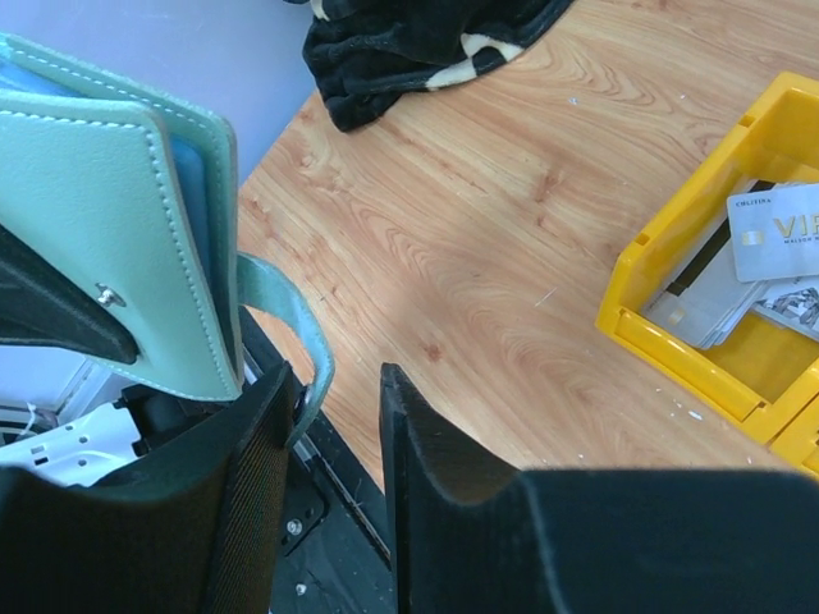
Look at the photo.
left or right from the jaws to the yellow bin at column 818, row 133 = Right.
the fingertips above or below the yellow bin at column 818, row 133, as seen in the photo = Below.
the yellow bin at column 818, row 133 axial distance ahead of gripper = 20.6cm.
